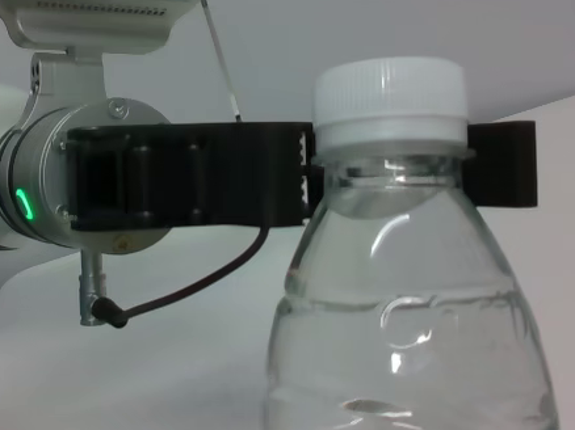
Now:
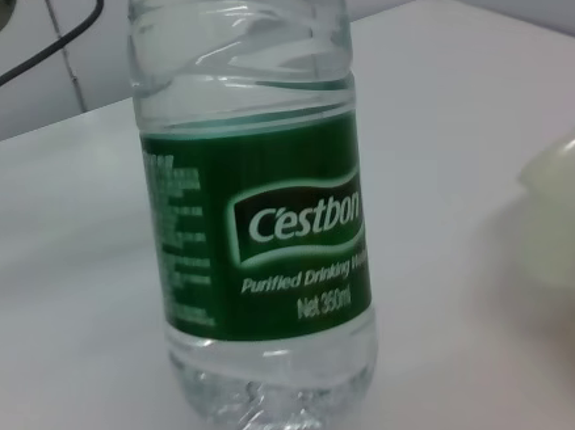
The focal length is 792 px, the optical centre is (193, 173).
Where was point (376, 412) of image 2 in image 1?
out of view
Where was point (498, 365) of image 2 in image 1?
out of view
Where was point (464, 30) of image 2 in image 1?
out of view
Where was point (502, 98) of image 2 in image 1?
out of view
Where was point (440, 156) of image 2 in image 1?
out of view
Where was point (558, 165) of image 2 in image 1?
out of view
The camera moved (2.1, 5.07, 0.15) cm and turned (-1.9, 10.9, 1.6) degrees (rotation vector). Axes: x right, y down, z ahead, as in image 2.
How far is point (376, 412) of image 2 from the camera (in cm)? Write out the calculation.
Match in image 1: out of view, so can't triangulate
Depth ≈ 32.1 cm
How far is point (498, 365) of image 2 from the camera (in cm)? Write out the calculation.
Match in image 1: out of view, so can't triangulate
Depth ≈ 32.7 cm
